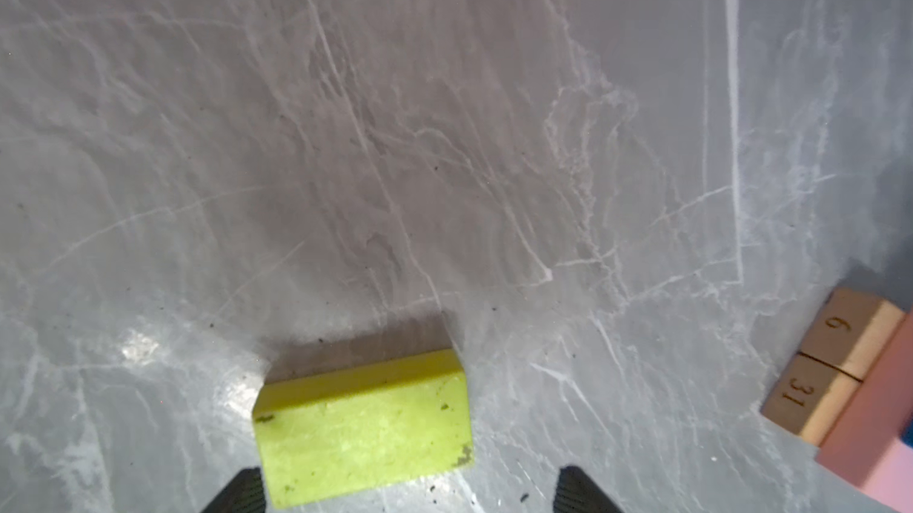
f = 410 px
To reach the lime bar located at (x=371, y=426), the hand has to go left.
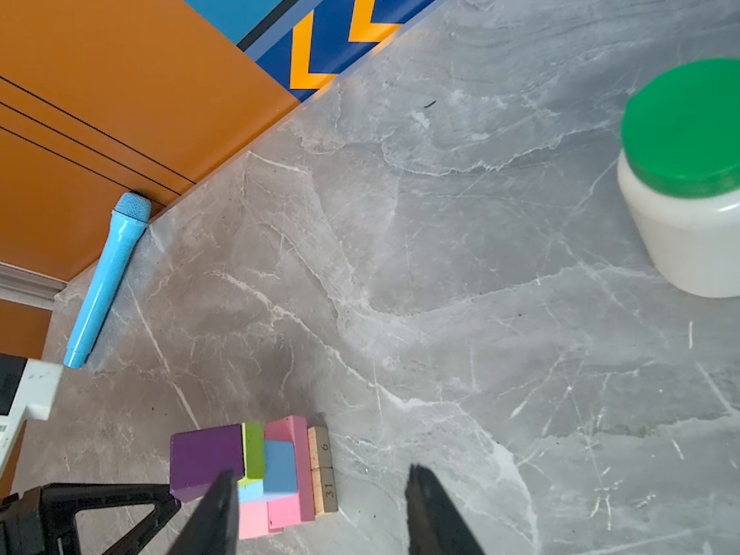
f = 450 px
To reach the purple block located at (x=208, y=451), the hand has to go left.
